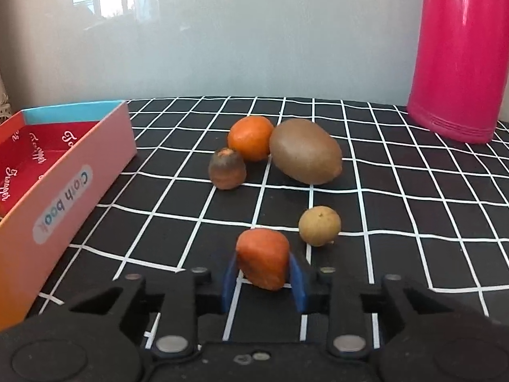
Which direction, right or left as seen by the camera, moves the small round fruit seen at 319,224 horizontally farther from the small brown fruit seen at 227,169?
Answer:
Right
If you scatter-plot the objects' pixel coordinates on matplotlib's default y-up axes without inverting them, which of the kiwi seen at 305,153 or the small round fruit seen at 319,224 is plotted higher?
Answer:
The small round fruit
Would making a life-size cutout of the small round fruit seen at 319,224 as large as the kiwi really is require scaling it up?
Answer:
Yes
To nest the small round fruit seen at 319,224 onto the small brown fruit seen at 227,169, which horizontal direction must the small round fruit seen at 319,224 move as the camera sees it: left or right?
Answer:
Left
If a report wrongly lists one of the small round fruit seen at 319,224 or the kiwi as the larger, which one does it list?
Answer:
The small round fruit
Scrolling through this picture from its lower end, which of the kiwi or the small round fruit seen at 319,224 do you come across first?
Answer:
The small round fruit
